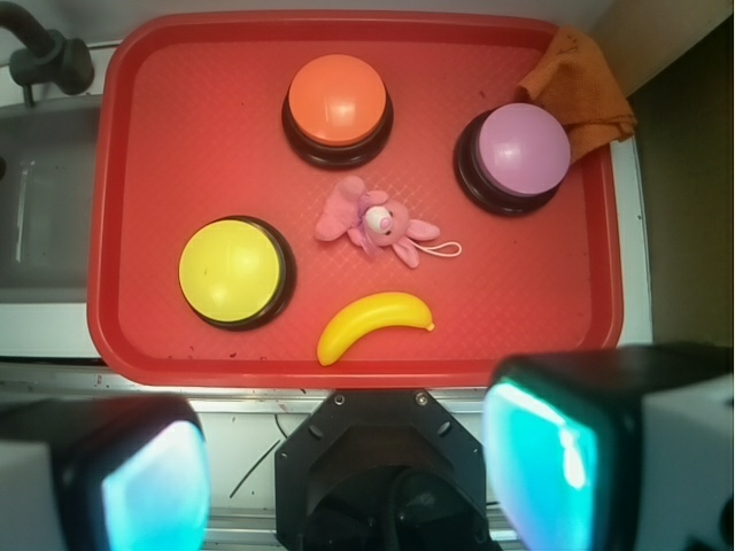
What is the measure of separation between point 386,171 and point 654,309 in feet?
0.796

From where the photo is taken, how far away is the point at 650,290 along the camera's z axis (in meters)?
0.291

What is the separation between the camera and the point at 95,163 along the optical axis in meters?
0.280

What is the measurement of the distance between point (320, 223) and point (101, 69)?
0.791 ft

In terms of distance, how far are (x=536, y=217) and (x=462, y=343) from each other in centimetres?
11.6

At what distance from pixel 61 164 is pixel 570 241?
41.9cm

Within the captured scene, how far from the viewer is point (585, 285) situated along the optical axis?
29.0 centimetres

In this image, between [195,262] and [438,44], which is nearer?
[195,262]

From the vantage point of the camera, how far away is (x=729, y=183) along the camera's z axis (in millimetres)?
215

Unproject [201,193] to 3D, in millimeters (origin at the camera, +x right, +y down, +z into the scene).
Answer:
(-115, -69, 293)

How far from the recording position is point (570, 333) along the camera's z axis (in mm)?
287

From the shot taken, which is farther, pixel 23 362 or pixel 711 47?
pixel 23 362

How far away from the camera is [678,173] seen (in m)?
0.259

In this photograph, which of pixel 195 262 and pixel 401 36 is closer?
pixel 195 262

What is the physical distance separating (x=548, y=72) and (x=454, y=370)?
22.2 cm

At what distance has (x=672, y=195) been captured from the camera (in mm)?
266

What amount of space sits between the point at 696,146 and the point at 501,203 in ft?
0.460

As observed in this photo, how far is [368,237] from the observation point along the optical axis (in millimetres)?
268

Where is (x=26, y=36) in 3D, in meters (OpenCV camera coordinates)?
(-0.230, -0.175, 0.235)

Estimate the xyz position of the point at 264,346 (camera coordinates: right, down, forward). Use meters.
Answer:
(-0.064, 0.049, 0.285)

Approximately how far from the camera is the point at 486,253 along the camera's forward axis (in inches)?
11.46
